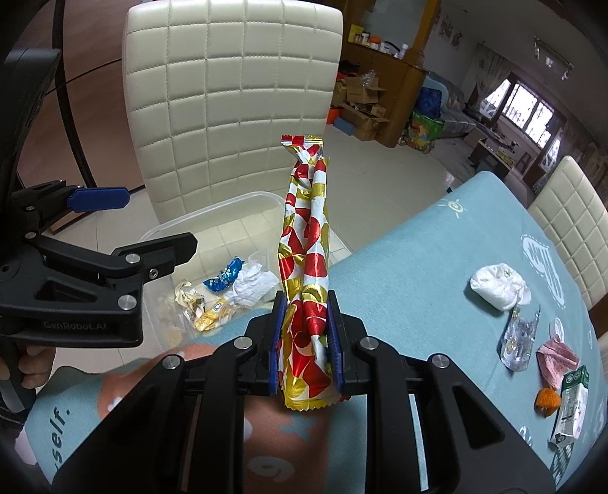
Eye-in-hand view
In camera coordinates, the white tissue wad @ [498, 285] has a depth of 149 millimeters.
Taking depth into account, the white tissue wad @ [498, 285] and the teal tablecloth @ [418, 304] are 87 millimeters apart.
Of the teal tablecloth @ [418, 304] and the spot at pixel [172, 244], the camera is closer to the spot at pixel [172, 244].
Ranking the spot at pixel [466, 93] and the spot at pixel [480, 158] by depth, the farther comes out as the spot at pixel [466, 93].
The spot at pixel [395, 135] is at a depth of 1922 millimeters.
The segment joining the spot at pixel [466, 93] and the spot at pixel [480, 158] has a length of 2978 millimeters.
The spot at pixel [373, 315] sits 140 millimeters from the camera.
